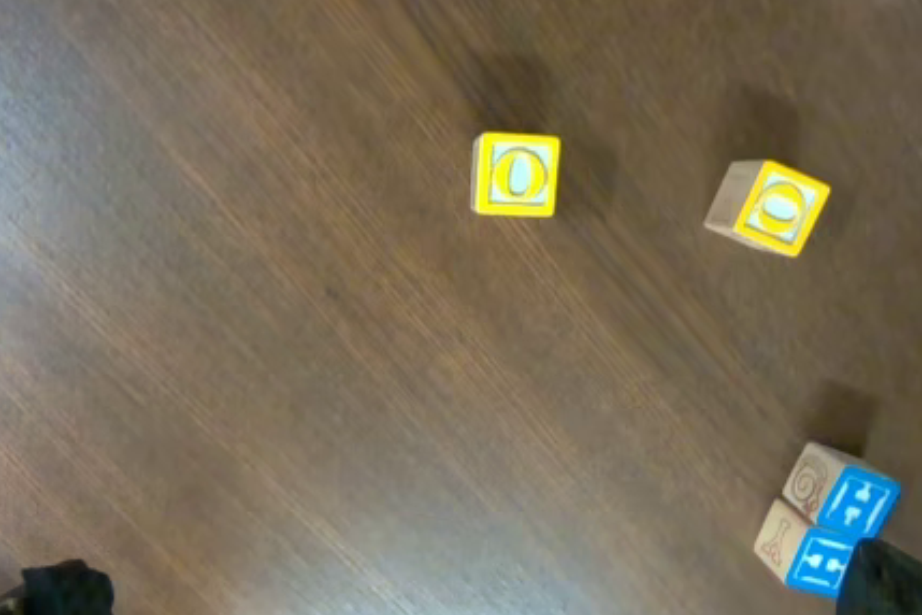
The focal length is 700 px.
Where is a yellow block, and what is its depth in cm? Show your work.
Location: (512, 155)
Opposite edges: (474, 172), (558, 177)
Size in the image = √((558 - 474)² + (177 - 172)²) = 84 px
Physical size ≈ 3.2 cm
Depth = focal length × physical size / size in the image = 700 × 3.2 / 84 = 26.7 cm
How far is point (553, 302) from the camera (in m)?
0.311
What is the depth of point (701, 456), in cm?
33.2
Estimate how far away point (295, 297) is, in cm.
30.4
